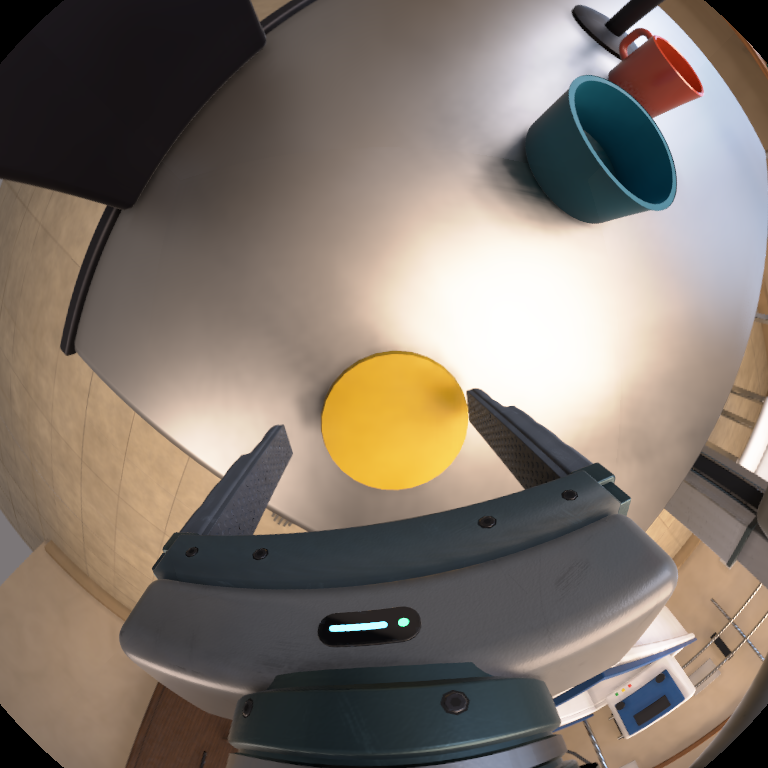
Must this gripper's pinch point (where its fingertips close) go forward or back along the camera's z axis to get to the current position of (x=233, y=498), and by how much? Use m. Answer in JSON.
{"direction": "back", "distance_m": 0.091}

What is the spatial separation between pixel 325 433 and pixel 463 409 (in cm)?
10.6

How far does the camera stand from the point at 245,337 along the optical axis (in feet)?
0.69

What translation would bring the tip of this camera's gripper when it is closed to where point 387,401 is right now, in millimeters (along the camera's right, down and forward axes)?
(7, -15, 12)

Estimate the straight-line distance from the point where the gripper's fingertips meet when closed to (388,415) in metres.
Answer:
0.02

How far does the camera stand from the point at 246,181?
17.8cm

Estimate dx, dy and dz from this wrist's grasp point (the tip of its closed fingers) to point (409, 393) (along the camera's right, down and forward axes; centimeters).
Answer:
(2.3, -2.1, 1.1)

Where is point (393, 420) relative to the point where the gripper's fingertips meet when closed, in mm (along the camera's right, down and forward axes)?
(12, -1, 16)

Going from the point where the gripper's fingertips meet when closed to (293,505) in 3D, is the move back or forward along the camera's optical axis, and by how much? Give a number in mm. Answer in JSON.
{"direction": "forward", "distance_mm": 42}

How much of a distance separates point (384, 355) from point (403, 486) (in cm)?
10.9

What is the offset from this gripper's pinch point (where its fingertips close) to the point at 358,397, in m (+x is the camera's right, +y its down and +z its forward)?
(-0.014, -0.018, 0.010)

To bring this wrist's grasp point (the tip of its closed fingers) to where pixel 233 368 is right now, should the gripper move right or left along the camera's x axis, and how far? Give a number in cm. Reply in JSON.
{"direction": "left", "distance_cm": 11.3}

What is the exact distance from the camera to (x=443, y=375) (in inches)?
8.48

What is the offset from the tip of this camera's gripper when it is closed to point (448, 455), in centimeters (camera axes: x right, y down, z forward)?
(5.6, 2.9, 2.6)

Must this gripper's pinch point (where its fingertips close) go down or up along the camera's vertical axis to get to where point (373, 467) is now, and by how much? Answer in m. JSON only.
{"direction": "down", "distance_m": 0.038}

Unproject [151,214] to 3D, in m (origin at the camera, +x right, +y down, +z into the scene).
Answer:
(-0.201, -0.147, 0.176)

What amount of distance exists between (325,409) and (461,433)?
10.6 centimetres

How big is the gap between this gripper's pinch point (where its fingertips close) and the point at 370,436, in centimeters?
2.3

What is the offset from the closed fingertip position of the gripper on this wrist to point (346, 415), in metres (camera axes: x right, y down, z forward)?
(-0.023, -0.004, 0.013)

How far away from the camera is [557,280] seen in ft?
0.68
